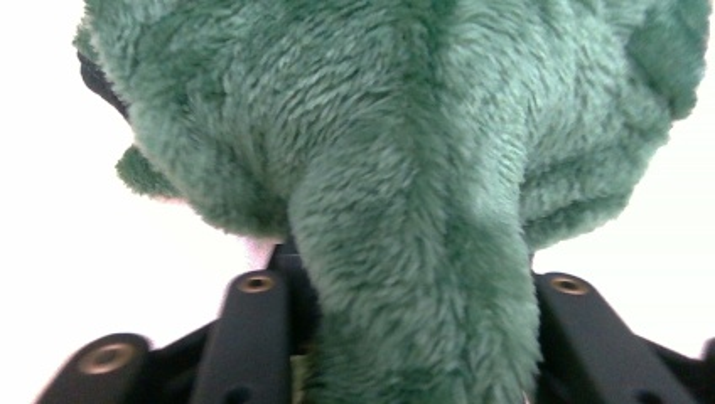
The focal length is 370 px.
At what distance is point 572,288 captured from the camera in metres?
0.07

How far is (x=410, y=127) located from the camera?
7.1cm

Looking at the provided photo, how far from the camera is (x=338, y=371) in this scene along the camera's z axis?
0.07 meters

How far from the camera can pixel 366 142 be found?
7.2cm

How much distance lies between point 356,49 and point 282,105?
19 mm

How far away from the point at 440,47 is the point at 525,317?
5.3 centimetres

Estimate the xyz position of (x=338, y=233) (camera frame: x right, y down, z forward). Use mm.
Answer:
(-4, 6, 72)

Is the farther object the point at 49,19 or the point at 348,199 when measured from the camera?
the point at 49,19

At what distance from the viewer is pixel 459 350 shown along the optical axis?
6.2 cm

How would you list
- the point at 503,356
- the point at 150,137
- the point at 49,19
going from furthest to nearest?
the point at 49,19 > the point at 150,137 > the point at 503,356

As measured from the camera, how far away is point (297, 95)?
0.07m

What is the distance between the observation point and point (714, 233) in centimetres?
12.9

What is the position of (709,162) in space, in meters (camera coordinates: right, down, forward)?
(0.127, -0.014, 0.132)

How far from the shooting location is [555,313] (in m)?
0.07

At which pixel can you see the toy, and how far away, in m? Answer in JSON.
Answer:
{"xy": [405, 169], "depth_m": 0.070}

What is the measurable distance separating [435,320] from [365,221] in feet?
0.07

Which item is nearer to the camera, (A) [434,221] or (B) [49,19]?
(A) [434,221]

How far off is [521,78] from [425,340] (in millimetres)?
57
